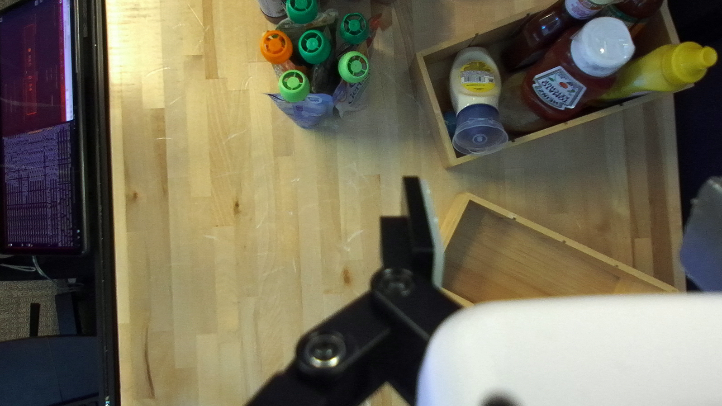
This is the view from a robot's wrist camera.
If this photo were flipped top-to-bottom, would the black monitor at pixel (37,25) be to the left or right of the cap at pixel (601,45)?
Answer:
left
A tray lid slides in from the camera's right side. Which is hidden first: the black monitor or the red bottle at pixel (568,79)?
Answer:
the red bottle
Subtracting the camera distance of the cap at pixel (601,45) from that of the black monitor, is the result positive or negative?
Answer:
positive
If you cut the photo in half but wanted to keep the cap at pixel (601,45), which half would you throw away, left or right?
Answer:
left
